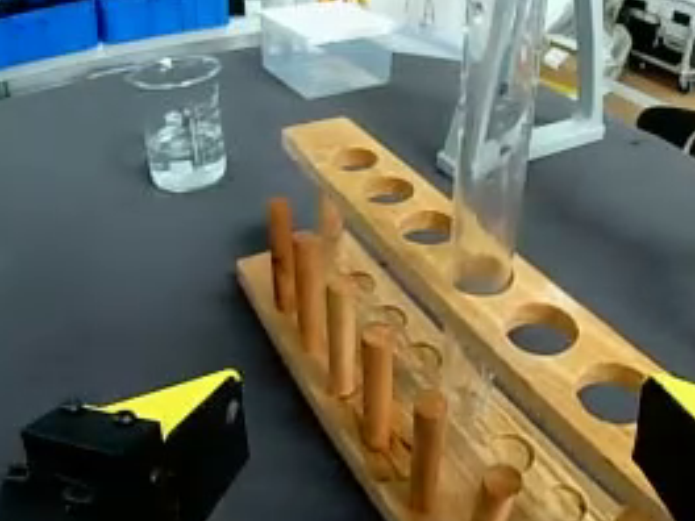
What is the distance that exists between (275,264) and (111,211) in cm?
18.5

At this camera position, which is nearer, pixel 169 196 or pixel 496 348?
pixel 496 348

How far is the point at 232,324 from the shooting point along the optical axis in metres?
0.284

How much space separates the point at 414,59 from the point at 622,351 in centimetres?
54.6

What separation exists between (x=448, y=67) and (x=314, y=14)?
0.165m

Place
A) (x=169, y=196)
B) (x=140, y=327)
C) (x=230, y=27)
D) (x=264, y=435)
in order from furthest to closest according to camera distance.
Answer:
(x=230, y=27), (x=169, y=196), (x=140, y=327), (x=264, y=435)

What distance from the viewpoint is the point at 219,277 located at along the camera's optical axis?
0.315 metres

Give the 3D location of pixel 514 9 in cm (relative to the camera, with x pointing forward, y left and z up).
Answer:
(12.1, -4.0, 6.1)

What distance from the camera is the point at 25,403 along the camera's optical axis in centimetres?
23.5

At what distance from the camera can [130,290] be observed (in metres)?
0.304

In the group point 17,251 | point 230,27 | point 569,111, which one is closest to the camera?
point 17,251

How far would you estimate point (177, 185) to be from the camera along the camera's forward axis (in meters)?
0.384

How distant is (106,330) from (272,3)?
6.323ft

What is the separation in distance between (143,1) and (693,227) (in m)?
1.596

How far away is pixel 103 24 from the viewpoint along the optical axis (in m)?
1.469

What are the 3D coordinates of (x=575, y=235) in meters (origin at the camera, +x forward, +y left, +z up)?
(0.335, -0.145, 0.014)

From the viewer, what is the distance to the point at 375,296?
10.93 inches

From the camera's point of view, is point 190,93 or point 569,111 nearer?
point 190,93

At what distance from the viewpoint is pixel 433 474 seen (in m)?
0.168

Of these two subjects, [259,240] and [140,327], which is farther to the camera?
[259,240]

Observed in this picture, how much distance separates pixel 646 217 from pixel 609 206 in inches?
1.10

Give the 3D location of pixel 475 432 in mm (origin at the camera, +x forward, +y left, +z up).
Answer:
(207, -48, -69)

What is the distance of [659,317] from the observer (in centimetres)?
26.9
